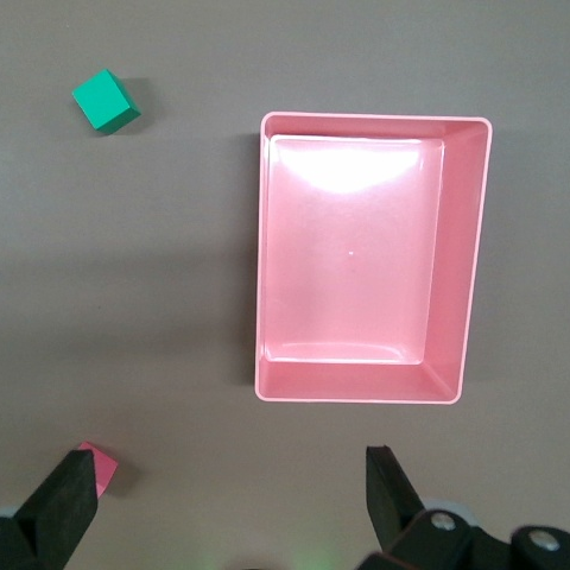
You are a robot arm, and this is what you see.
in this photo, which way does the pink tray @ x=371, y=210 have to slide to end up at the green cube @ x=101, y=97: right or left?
left
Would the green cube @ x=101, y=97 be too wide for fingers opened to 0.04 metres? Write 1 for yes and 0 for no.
1
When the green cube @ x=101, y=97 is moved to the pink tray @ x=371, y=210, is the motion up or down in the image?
down
